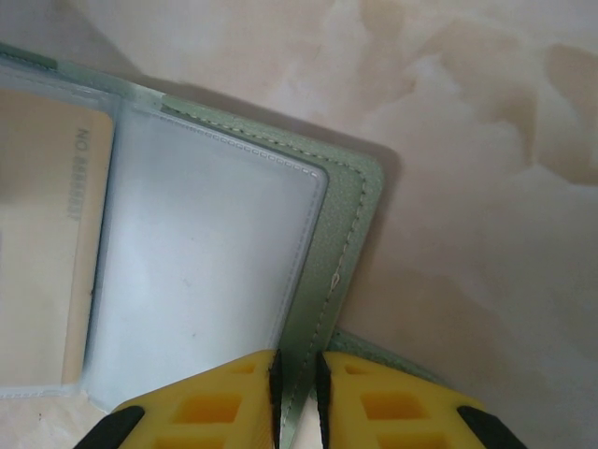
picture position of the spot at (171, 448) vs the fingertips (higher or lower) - Lower.
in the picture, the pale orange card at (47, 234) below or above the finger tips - Above.
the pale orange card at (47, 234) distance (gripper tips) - 7.5 centimeters.
